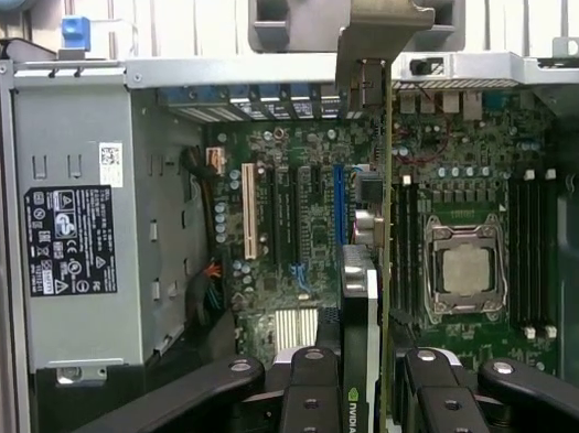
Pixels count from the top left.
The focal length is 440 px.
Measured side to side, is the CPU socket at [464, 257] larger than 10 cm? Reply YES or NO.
NO
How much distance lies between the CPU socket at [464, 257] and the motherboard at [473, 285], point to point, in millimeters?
Going straight from the CPU socket at [464, 257] to the motherboard at [473, 285] covers 28 mm.
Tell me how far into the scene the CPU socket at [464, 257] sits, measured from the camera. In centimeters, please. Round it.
Seen from the camera, the CPU socket at [464, 257] lies at a depth of 40 cm.
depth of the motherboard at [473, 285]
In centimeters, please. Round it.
The motherboard at [473, 285] sits 40 cm from the camera.
